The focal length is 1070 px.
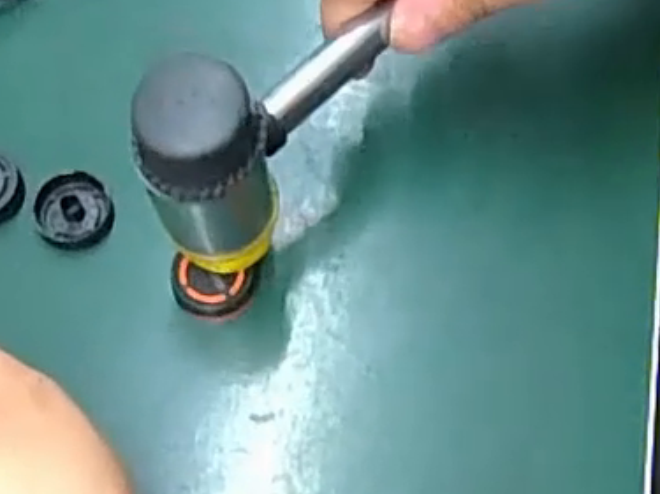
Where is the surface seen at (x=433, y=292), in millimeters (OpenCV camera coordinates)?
(32, 14, 334)

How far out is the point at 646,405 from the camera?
31.9cm

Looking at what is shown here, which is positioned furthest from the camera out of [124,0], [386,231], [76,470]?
[124,0]

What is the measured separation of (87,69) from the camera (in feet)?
1.221

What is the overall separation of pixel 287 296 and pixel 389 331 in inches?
1.34

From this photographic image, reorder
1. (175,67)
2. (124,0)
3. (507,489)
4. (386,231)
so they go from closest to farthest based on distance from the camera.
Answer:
(175,67) → (507,489) → (386,231) → (124,0)

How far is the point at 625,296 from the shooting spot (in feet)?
1.097

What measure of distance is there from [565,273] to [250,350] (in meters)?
0.102

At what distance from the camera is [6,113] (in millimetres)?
364

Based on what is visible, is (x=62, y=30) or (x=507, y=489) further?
(x=62, y=30)

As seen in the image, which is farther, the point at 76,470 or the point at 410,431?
the point at 410,431

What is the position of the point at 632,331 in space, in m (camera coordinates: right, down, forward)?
(0.091, 0.026, 0.329)

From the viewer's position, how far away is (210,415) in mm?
319

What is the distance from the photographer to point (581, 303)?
0.333 meters

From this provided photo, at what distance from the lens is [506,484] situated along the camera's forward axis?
12.27 inches

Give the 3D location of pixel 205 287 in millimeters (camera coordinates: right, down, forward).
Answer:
(-38, 12, 323)

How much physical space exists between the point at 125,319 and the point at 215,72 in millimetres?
106

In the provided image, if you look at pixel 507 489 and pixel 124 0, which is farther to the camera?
pixel 124 0

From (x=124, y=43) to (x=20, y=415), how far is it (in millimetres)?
175

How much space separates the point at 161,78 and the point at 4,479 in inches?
4.08

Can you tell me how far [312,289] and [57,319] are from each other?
83mm

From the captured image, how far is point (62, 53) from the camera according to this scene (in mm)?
375

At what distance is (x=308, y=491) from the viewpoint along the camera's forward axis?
0.309 m
